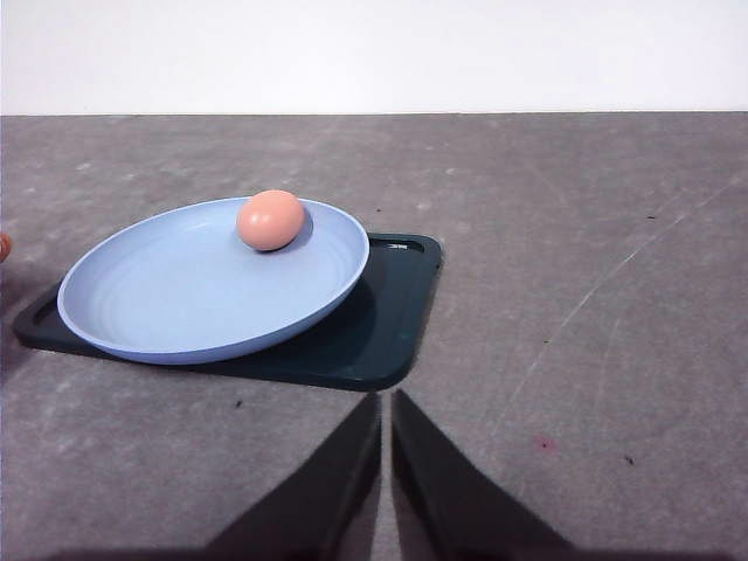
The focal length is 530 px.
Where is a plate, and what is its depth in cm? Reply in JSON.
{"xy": [172, 291], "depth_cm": 36.9}
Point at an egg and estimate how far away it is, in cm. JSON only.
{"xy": [271, 219], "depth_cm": 38.7}
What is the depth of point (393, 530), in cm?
22.4
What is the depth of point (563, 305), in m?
0.343
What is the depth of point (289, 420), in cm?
27.7
